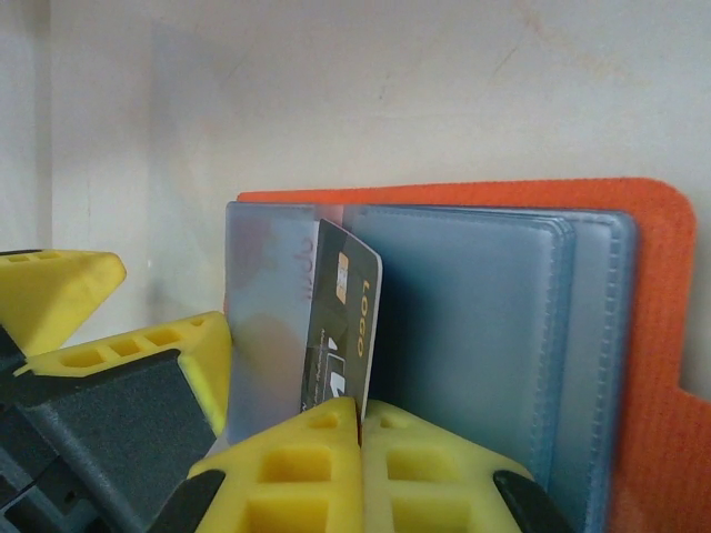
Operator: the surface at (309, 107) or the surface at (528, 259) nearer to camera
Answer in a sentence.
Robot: The surface at (528, 259) is the nearer one.
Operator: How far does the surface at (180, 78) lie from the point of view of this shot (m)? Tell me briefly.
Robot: 0.216 m, roughly.
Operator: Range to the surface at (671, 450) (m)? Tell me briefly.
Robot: Close to 0.062 m.
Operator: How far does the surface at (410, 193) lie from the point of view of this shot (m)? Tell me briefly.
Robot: Somewhere near 0.105 m.
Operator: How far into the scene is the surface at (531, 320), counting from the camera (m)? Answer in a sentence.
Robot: Its depth is about 0.073 m.
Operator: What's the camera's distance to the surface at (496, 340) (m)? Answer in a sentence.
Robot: The depth is 0.079 m.
